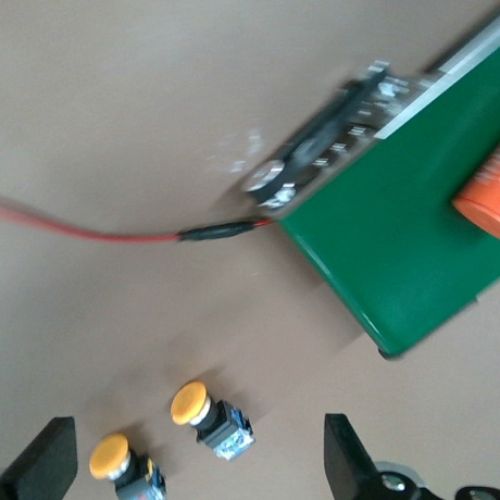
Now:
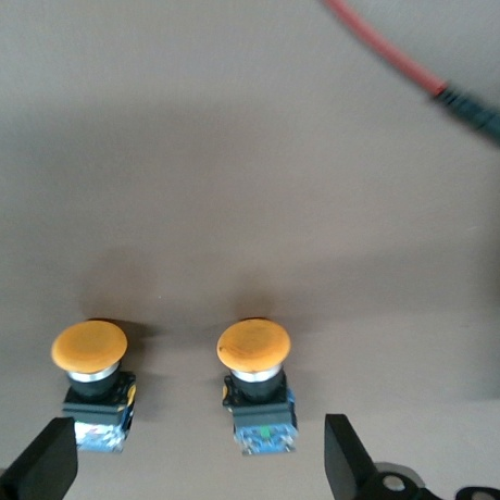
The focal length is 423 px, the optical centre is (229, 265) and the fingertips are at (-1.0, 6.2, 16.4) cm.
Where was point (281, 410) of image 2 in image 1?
[228, 425]
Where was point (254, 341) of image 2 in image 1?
[187, 400]
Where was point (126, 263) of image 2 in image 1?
[100, 399]
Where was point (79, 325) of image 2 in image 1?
[98, 446]
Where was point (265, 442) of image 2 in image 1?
[236, 447]
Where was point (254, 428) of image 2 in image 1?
[224, 443]
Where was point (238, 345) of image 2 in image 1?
[180, 407]
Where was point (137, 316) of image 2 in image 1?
[125, 422]
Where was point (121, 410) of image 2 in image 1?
[148, 477]
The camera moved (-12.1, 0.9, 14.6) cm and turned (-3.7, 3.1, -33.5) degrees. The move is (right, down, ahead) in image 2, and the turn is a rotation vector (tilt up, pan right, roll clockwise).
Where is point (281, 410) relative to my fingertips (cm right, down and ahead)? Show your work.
Match in image 1: (228, 425)
Lens distortion: small
Corrected for the turn = (228, 425) rotated by (3.7, -3.1, 33.5) degrees = (127, 364)
Disparity in x = 127 - 281 = -154 px
Pixels from centre = 127 - 229 = -102 px
Depth = (focal length · move right - pixels from centre · move ahead) / disparity = (423 · (-12.1) - (-102) · 14.6) / (-154) = (-5118.3 - (-1489.2)) / (-154) = -3629.1 / (-154) = 23.6 cm
Right of the camera = (x - centre x) · depth / focal length = (281 - 229) · 23.6 / 423 = 2.9 cm
Down from the camera = (y - centre y) · depth / focal length = (410 - 265) · 23.6 / 423 = 8.1 cm
From the fingertips = (right, down, depth) - fingertips = (2.9, 8.1, 23.6) - (-1.0, 6.2, 16.4) = (3.9, 1.9, 7.2) cm
Between the fingers? no
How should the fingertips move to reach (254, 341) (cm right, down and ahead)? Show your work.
Match in image 1: (187, 400)
Lens distortion: small
Corrected for the turn = (187, 400) rotated by (3.7, -3.1, 33.5) degrees = (106, 322)
Disparity in x = 106 - 254 = -148 px
Pixels from centre = 106 - 229 = -123 px
Depth = (focal length · move right - pixels from centre · move ahead) / disparity = (423 · (-12.1) - (-123) · 14.6) / (-148) = (-5118.3 - (-1795.8)) / (-148) = -3322.5 / (-148) = 22.4 cm
Right of the camera = (x - centre x) · depth / focal length = (254 - 229) · 22.4 / 423 = 1.3 cm
Down from the camera = (y - centre y) · depth / focal length = (341 - 265) · 22.4 / 423 = 4.0 cm
From the fingertips = (right, down, depth) - fingertips = (1.3, 4.0, 22.4) - (-1.0, 6.2, 16.4) = (2.3, -2.2, 6.0) cm
Between the fingers? no
